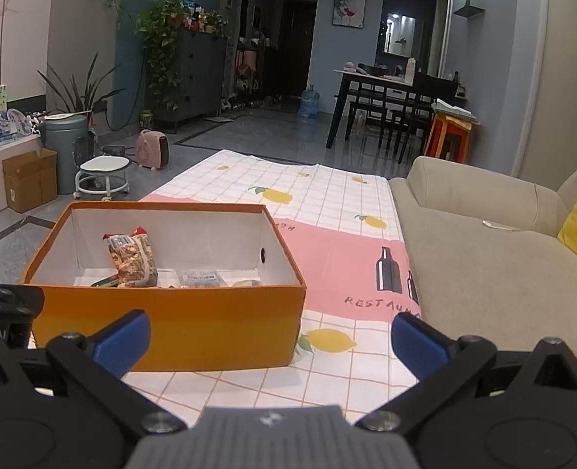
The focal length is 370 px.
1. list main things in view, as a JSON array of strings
["open orange and white box", "snack packet", "patterned tablecloth", "beige sofa", "dark high table", "white round stool", "pink backpack", "cardboard box", "potted plants", "blue water jug", "gripper fingers"]
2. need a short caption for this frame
A gripper faces an open box with packets inside, on a lemon-print tablecloth in a living space.
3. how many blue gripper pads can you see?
Two blue gripper pads are visible.
4. Checking: how far is the surface at (x=392, y=197) from my camera right now?
3.5 ft
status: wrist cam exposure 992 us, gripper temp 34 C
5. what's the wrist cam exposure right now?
The wrist cam exposure is 992 us.
